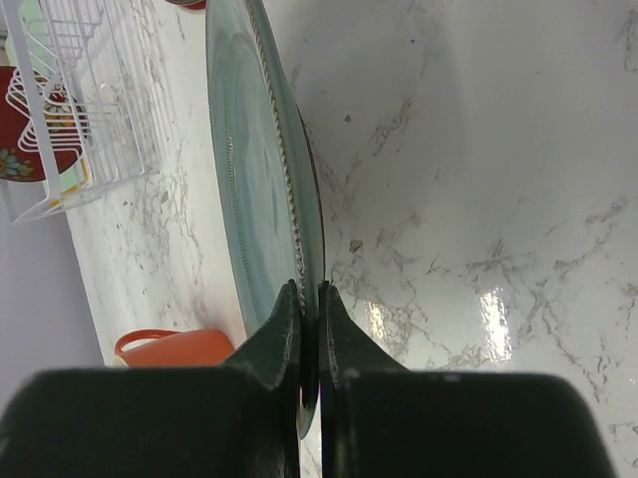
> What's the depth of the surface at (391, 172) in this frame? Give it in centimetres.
23.1
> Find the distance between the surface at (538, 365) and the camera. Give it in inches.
7.6
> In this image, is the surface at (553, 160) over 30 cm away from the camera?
no
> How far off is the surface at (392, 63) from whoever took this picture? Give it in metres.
0.216
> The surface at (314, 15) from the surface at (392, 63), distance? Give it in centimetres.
7.0
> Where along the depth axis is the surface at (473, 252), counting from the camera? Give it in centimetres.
20.6
